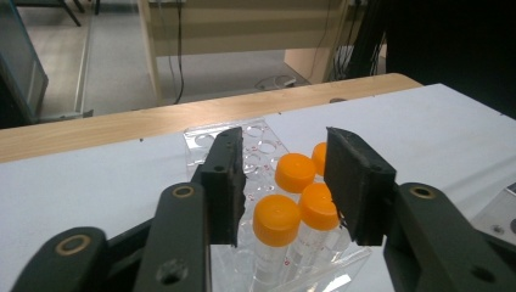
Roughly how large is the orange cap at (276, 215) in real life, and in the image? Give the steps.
True span: about 2.2 cm
Opposite edges: (276, 195), (276, 246)
Span in the image = 246 - 195 = 51 px
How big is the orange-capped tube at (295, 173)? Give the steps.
True span: about 2.1 cm
Opposite edges: (295, 153), (295, 192)
Span in the image = 192 - 153 = 39 px
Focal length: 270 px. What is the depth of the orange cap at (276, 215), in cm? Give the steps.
Distance from the camera = focal length * true span / span in the image = 270 * 2.2 / 51 = 11.6 cm
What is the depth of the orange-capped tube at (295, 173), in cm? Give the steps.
Distance from the camera = focal length * true span / span in the image = 270 * 2.1 / 39 = 14.5 cm
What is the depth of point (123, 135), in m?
0.362
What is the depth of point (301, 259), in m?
0.148
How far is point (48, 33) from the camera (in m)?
2.412
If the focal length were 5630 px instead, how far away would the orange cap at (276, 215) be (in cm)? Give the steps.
Distance from the camera = focal length * true span / span in the image = 5630 * 2.2 / 51 = 242.9 cm
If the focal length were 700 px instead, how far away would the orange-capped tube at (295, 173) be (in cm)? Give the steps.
Distance from the camera = focal length * true span / span in the image = 700 * 2.1 / 39 = 37.7 cm
